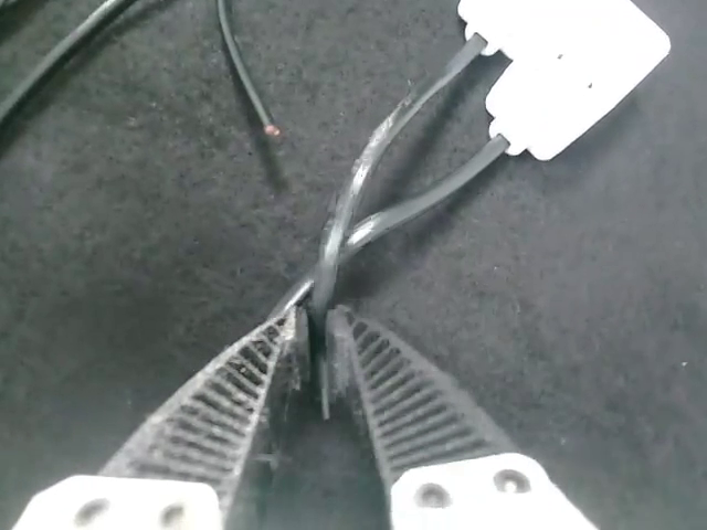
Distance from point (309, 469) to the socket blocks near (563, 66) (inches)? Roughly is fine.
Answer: about 5 inches
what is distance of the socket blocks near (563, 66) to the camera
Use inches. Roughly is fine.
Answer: about 6 inches
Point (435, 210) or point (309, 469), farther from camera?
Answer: point (435, 210)
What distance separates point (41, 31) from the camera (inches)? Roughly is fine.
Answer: about 5 inches
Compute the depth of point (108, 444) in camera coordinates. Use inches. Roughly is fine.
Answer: about 5 inches
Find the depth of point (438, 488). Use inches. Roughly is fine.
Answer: about 3 inches
